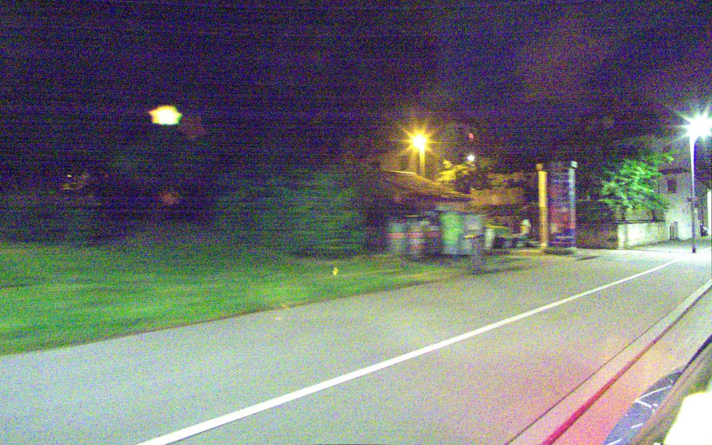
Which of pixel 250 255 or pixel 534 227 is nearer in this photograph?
pixel 250 255

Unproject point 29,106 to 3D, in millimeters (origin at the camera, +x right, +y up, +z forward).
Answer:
(-9232, 3095, 10562)

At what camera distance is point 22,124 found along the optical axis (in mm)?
12203

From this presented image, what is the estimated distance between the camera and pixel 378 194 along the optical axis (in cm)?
1651

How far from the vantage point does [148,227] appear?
49.8 ft

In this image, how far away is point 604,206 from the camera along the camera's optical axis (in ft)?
65.8

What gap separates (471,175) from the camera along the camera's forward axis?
3220cm

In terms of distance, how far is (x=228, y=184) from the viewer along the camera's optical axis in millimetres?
12774

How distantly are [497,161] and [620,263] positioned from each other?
17678mm

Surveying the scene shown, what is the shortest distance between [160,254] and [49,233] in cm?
363

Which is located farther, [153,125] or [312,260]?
[153,125]

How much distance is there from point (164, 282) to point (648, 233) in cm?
2694

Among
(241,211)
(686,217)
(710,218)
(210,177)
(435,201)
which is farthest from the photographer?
(710,218)

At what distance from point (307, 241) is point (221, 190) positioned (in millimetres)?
4312

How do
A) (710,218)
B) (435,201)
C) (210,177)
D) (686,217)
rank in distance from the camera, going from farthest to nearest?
(710,218), (686,217), (435,201), (210,177)

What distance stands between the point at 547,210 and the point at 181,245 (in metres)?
15.8

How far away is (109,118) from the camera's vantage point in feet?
35.3

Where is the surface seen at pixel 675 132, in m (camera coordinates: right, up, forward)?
(27.89, 7.07, 31.62)

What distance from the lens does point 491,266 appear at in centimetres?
1208

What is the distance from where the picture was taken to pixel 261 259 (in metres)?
11.5

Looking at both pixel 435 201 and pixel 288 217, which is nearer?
pixel 288 217

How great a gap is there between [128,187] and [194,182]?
4915 centimetres

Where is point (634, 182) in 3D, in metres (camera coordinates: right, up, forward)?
(15.71, 1.89, 20.42)
